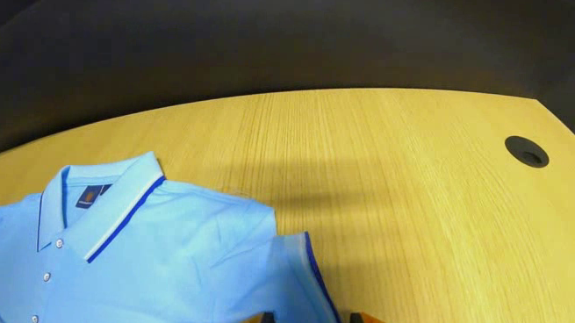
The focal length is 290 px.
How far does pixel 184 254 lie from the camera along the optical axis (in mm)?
177

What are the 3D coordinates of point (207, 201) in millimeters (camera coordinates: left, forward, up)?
(63, 212, -34)

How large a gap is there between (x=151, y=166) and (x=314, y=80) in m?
0.215

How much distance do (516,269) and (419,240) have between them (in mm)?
76

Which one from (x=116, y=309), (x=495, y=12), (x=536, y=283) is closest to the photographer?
(x=536, y=283)

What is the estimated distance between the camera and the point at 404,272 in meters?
0.143

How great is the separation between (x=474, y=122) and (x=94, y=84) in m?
0.477

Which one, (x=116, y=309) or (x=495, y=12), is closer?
(x=116, y=309)

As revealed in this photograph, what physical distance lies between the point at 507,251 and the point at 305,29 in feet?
0.966

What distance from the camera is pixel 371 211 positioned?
0.608 feet

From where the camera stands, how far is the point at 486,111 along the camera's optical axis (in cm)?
27.5

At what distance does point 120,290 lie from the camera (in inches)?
6.05

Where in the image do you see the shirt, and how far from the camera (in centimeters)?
(124, 283), 15.8 centimeters

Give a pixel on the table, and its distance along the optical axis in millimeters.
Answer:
[449,222], 166 millimeters

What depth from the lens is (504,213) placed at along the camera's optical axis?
16.2cm

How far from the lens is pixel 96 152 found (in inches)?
11.83

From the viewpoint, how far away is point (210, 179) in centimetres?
23.3

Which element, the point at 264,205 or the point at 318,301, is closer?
the point at 318,301

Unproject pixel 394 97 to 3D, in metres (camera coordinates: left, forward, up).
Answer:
(-0.124, 0.308, 0.088)
